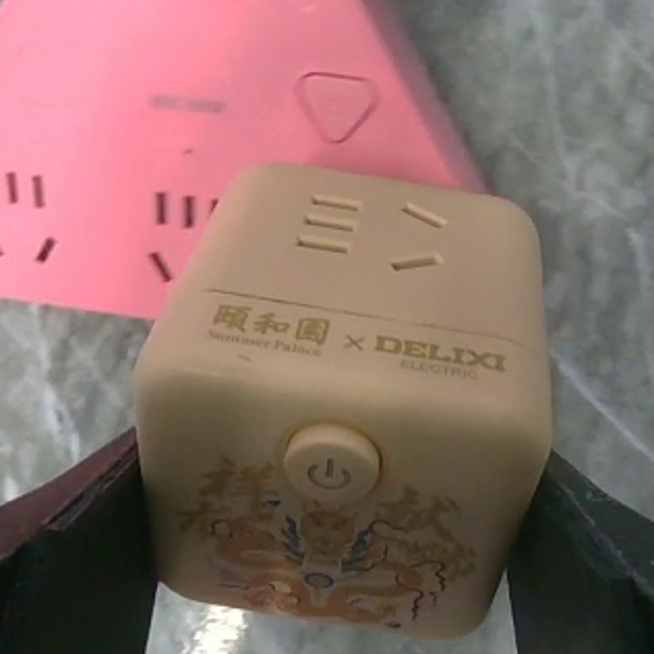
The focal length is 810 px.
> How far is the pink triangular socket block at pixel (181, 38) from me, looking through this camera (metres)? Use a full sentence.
The distance between the lens and the pink triangular socket block at pixel (181, 38) is 0.160m.
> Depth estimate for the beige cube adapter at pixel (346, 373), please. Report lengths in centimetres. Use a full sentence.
From the viewpoint of this photo, the beige cube adapter at pixel (346, 373) is 10.3cm away.
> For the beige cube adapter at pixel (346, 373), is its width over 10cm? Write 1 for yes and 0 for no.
0
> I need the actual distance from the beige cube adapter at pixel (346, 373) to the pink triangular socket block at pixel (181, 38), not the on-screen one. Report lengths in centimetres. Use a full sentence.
A straight line from the beige cube adapter at pixel (346, 373) to the pink triangular socket block at pixel (181, 38) would be 9.2cm long.
